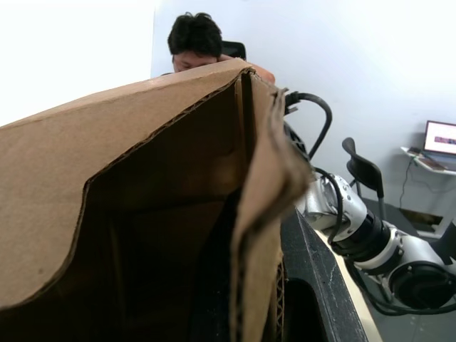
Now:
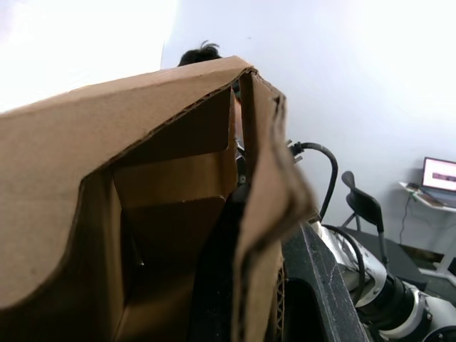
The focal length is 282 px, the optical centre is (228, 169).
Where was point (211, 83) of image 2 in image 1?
on the gripper
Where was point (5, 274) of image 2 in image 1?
on the gripper
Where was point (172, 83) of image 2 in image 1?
on the gripper
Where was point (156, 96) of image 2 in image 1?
on the gripper
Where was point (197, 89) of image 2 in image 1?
on the gripper
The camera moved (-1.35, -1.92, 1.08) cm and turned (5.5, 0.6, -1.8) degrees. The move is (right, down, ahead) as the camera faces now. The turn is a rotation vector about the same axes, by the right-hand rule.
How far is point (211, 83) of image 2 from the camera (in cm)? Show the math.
In image 1: it moves with the camera, so can't triangulate
Estimated depth: about 6.1 cm
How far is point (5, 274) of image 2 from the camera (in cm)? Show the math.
In image 1: it moves with the camera, so can't triangulate
Estimated depth: about 5.2 cm
